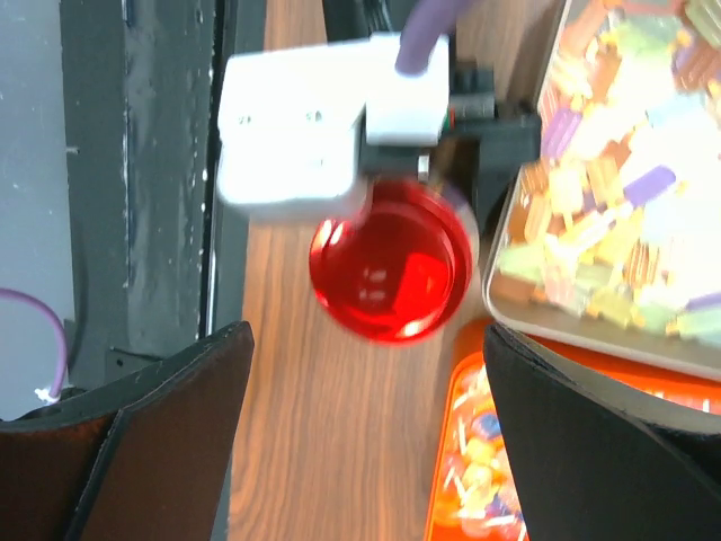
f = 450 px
sideways move needed to align with the orange tray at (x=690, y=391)? Measure in millimeters. Count right as positive. +177
distance gripper fingertips→the red lid? Measure in millimeters. 26
Compute the distance along the gripper's forward axis from the finger tips to the orange tray. Measure in millimeters. 24
